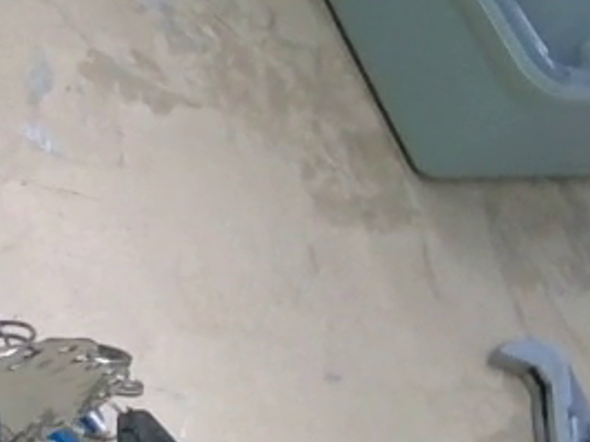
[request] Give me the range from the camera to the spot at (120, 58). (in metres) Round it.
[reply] 0.54 metres
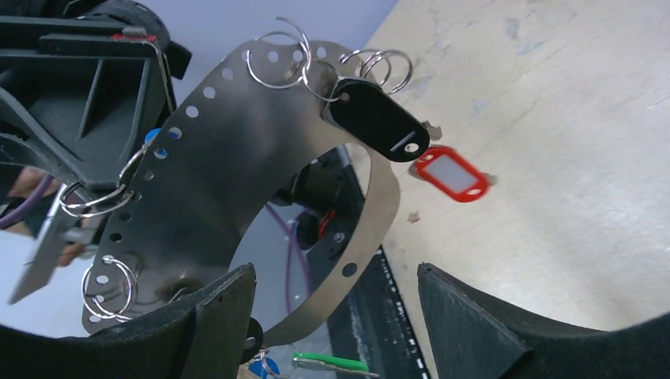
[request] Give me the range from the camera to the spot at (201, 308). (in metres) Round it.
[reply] 0.09 metres
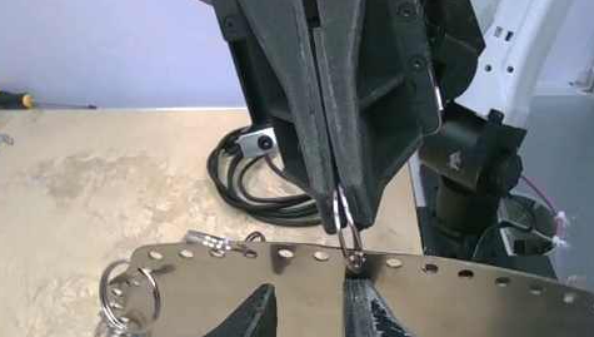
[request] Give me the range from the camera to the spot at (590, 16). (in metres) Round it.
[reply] 0.70 metres
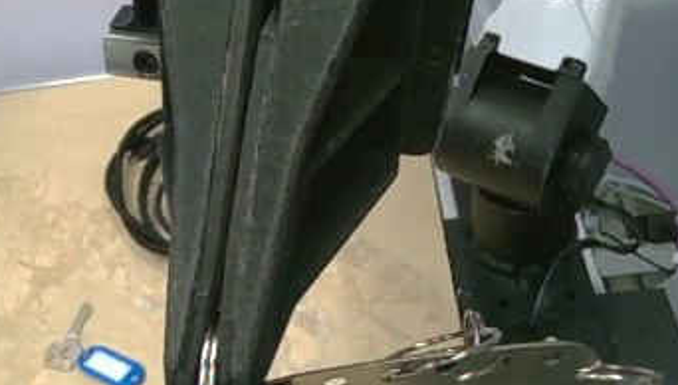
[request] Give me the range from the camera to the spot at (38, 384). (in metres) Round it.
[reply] 0.53 metres
